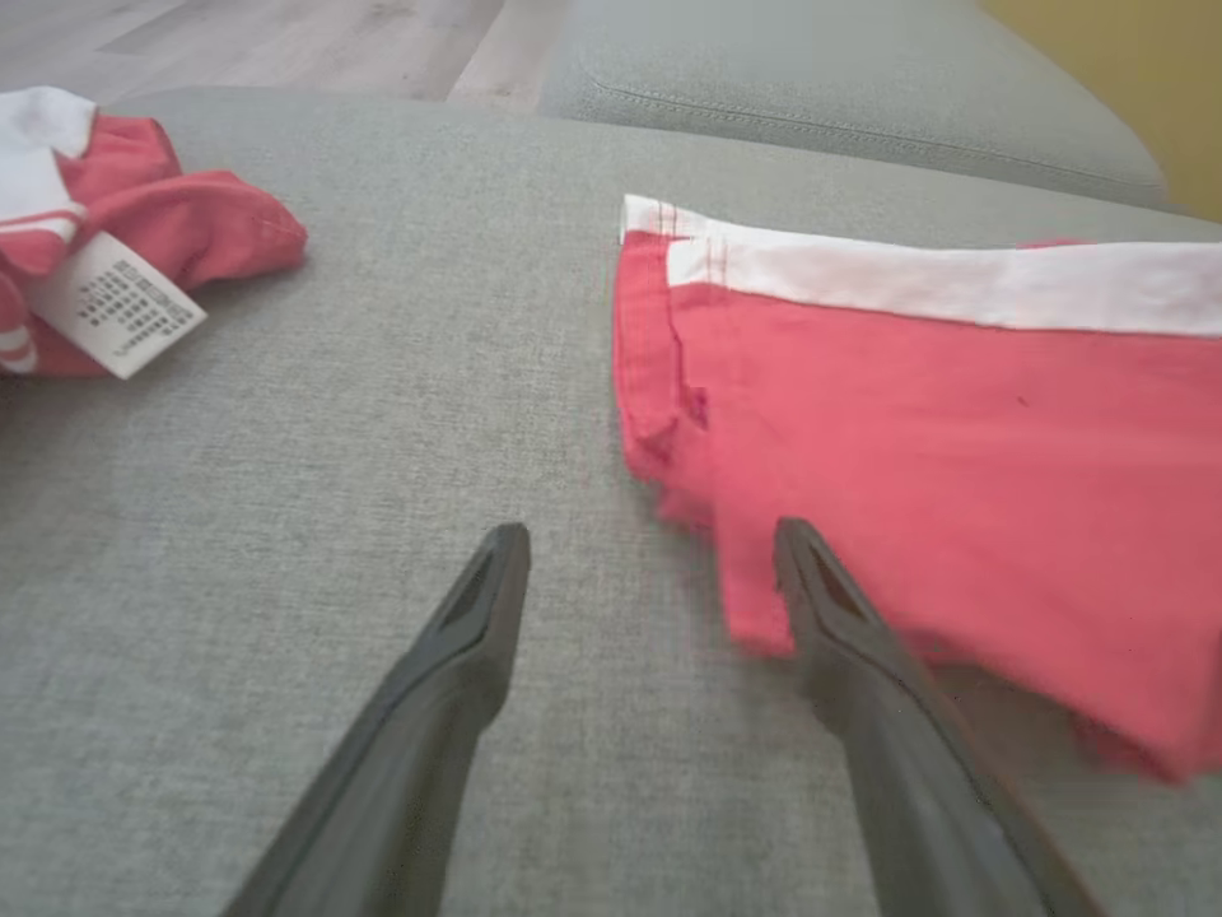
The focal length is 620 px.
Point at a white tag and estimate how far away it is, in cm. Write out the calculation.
Location: (108, 301)
Edge pixels: (80, 347), (149, 264)
Size in pixels = √((149 − 80)² + (347 − 264)²) = 108 px
Physical size ≈ 2.5 cm
Depth = focal length × physical size ÷ size in pixels = 620 × 2.5 ÷ 108 = 14.4 cm
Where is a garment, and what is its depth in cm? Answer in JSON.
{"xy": [1110, 443], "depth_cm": 15.5}
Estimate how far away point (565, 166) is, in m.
0.258
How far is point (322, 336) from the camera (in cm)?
16.8
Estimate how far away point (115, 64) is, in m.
1.140
